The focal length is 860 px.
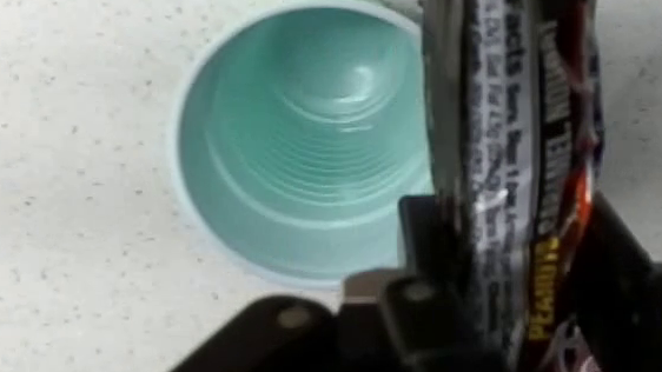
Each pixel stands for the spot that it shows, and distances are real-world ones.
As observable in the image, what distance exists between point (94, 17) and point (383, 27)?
0.12 metres

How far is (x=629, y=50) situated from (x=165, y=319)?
0.24 meters

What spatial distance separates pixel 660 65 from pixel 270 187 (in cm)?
17.8

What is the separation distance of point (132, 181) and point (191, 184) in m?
0.13

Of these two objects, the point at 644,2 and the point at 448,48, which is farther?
the point at 644,2

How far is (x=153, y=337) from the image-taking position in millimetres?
418

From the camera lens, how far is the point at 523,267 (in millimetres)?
140

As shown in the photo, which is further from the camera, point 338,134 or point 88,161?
point 88,161

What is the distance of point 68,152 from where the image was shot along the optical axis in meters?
0.38

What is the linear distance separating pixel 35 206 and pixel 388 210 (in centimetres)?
18.1

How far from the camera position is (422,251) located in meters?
0.15

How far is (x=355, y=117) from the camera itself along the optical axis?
0.36 meters

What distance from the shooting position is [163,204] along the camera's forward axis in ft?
1.28

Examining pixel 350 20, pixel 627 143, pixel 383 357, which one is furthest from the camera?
pixel 627 143

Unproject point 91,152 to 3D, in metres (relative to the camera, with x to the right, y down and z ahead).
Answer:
(-0.106, -0.015, 0.382)

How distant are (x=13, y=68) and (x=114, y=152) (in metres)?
0.06

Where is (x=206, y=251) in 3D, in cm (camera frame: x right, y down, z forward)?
(-5.7, 3.0, 40.0)

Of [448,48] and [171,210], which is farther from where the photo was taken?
[171,210]

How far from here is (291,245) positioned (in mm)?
285

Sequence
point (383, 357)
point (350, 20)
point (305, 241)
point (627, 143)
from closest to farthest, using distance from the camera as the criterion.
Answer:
point (383, 357) → point (305, 241) → point (350, 20) → point (627, 143)

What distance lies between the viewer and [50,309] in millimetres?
414

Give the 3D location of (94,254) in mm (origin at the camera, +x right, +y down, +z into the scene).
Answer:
(-109, 32, 402)

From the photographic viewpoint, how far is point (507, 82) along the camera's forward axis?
12.9cm
